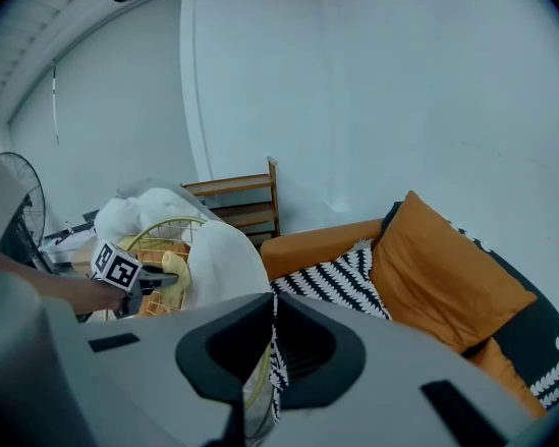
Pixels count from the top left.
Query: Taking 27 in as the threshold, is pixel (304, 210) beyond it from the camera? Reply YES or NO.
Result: YES
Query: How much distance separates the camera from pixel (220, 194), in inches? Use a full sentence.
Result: The camera is separated from pixel (220, 194) by 45.8 in.
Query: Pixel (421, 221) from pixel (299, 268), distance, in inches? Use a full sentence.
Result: As the crow flies, pixel (421, 221) to pixel (299, 268) is 18.9 in.
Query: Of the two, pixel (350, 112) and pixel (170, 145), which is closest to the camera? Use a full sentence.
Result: Comparing how far pixel (350, 112) and pixel (170, 145) are from the camera, the nearer is pixel (350, 112).
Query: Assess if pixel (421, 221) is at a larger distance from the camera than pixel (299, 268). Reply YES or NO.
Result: NO
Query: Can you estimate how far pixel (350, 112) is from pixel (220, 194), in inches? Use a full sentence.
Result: A string stretched from pixel (220, 194) to pixel (350, 112) would measure 43.7 in.
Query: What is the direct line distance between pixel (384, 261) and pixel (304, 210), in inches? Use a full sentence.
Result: The estimated distance from pixel (304, 210) to pixel (384, 261) is 35.1 in.
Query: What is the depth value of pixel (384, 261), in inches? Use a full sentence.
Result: The camera sees pixel (384, 261) at a depth of 19.9 in.
